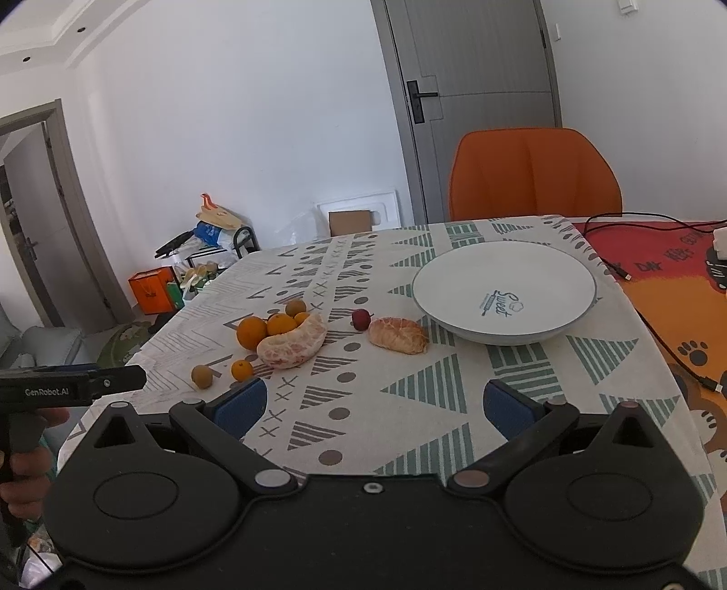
How far away from the viewer does the red mat at (x=654, y=254) sit? (in metres)
Answer: about 0.40 m
What's the depth of the spot at pixel (x=334, y=116) in this frame? (in metres)
Answer: about 1.61 m
The spot at pixel (x=131, y=184): less than 0.8 m from camera? Yes or no?
Answer: no
